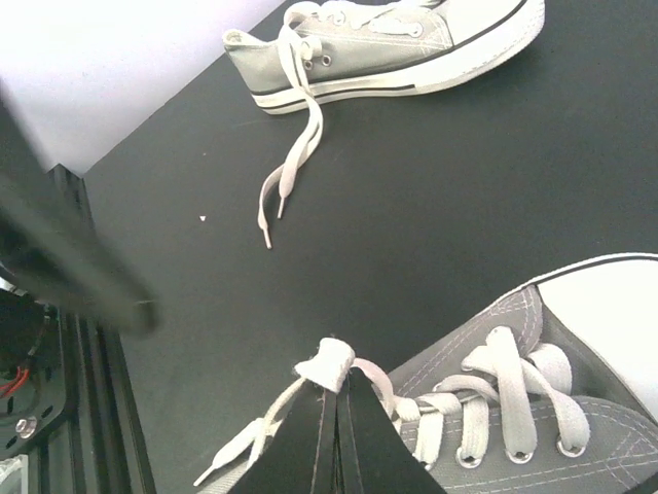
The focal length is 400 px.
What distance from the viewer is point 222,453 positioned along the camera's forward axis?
0.756 feet

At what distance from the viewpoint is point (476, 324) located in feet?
0.55

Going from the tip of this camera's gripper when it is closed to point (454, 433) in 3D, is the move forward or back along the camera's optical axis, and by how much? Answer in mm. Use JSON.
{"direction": "forward", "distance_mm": 39}

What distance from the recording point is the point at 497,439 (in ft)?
0.44

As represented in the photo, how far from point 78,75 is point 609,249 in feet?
1.93

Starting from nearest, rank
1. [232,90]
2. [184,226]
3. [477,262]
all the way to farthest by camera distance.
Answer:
[477,262] → [184,226] → [232,90]

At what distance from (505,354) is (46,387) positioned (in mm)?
336

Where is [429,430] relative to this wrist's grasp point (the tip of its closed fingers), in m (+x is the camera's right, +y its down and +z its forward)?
(0.032, 0.028, 0.038)

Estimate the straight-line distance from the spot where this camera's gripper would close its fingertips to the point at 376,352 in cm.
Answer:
13.3

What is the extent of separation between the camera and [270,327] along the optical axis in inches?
10.40

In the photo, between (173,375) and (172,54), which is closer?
(173,375)

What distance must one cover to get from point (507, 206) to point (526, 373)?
12.5 centimetres

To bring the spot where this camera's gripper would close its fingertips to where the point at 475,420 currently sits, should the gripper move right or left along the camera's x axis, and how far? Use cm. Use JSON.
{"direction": "right", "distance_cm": 4.8}

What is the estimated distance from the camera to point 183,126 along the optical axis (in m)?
0.47

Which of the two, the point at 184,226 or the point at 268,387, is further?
the point at 184,226

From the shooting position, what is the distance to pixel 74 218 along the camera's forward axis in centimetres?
9.8

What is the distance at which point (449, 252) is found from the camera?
0.24m

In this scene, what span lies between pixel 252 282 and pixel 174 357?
78mm

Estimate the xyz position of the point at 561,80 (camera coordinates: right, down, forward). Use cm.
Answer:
(15.7, -11.1, 26.3)

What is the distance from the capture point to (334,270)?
0.871 ft

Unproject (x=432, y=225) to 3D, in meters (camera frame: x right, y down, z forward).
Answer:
(0.067, -0.014, 0.250)

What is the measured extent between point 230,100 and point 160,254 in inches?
7.74

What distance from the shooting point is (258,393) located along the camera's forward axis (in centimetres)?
24.4

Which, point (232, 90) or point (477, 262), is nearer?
point (477, 262)

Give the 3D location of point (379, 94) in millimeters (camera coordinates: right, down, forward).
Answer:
(45, -126, 329)

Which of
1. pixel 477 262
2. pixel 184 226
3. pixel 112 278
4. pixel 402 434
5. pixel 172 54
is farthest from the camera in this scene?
pixel 172 54

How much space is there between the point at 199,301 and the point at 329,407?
250 mm
